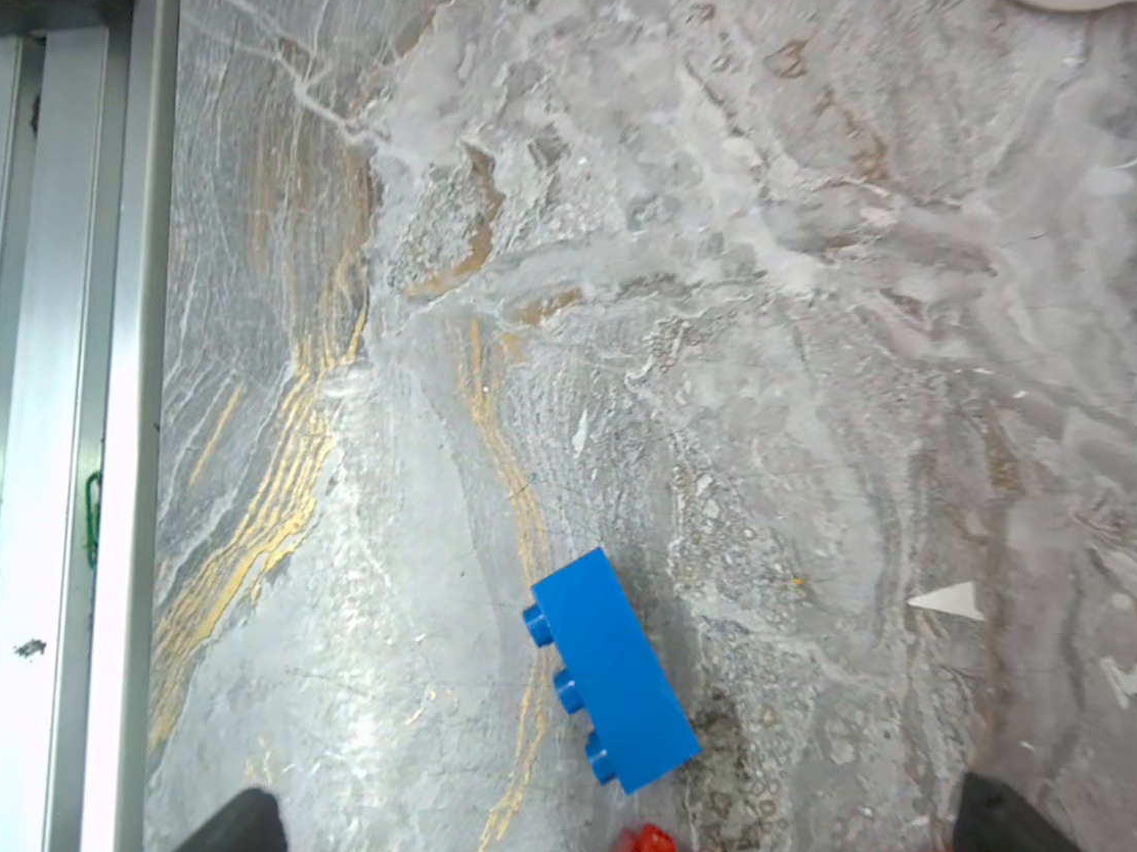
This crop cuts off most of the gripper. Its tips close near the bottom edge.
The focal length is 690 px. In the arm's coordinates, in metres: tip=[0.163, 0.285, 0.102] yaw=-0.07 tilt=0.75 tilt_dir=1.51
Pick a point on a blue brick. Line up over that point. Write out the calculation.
Blue brick: at (612, 681)
Where the gripper would land: (603, 753)
Offset right in the picture ~ 0.001 m
Offset up in the picture ~ 0.014 m
Picture right, in the arm's axes = (cos(yaw), sin(yaw)) = (cos(-0.07), sin(-0.07)) = (0.998, -0.070)
Picture up, in the arm's axes = (-sin(yaw), cos(yaw)) = (0.070, 0.998)
Move = offset right * picture right + offset up * picture up = 0.001 * (0.998, -0.070) + 0.014 * (0.070, 0.998) = (0.002, 0.014) m
Target = tip + move = (0.163, 0.285) + (0.002, 0.014) = (0.165, 0.299) m
Distance to move = sqrt(0.002**2 + 0.014**2) = 0.014 m
Lined up before the move (within 0.02 m)? 0.014 < 0.02, so yes
